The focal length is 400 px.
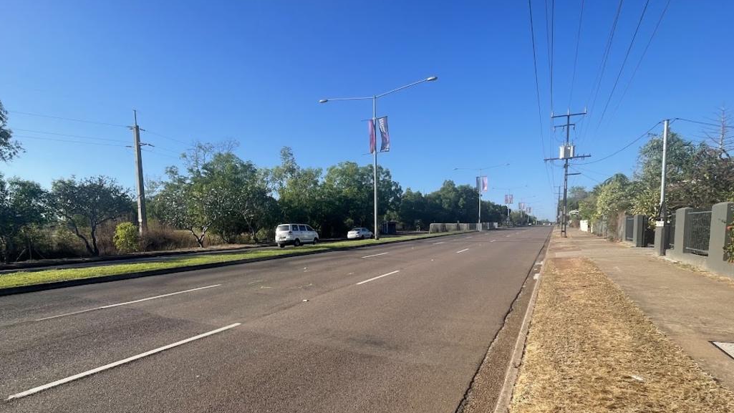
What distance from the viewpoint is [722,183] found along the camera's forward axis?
20.2 meters

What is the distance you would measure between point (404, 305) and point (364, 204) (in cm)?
5355

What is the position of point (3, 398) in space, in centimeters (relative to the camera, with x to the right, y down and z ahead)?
(-357, 188, 389)

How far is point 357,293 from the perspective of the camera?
952 cm

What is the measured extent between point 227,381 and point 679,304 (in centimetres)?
829

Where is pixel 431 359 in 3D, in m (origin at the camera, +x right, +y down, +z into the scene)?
(0.80, 1.93, 5.25)

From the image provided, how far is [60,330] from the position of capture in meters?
6.23

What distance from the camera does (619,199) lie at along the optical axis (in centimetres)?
3930

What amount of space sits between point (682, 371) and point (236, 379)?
4.76 m

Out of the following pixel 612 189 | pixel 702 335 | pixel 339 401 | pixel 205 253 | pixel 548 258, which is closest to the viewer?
pixel 339 401

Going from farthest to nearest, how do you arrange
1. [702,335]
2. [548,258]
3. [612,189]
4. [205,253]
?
[612,189]
[205,253]
[548,258]
[702,335]

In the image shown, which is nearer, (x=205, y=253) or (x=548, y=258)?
(x=548, y=258)

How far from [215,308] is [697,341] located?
25.0ft

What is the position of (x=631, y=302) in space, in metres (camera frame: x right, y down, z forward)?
(5.12, 1.85, 8.19)

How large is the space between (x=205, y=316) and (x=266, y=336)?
71.3 inches

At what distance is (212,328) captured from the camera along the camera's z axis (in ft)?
20.9

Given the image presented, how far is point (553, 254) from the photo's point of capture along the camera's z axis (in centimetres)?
2101

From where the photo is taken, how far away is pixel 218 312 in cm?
752

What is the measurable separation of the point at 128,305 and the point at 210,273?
18.1 ft

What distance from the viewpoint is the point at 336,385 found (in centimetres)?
436

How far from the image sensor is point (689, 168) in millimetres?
23685

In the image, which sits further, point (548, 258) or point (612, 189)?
point (612, 189)
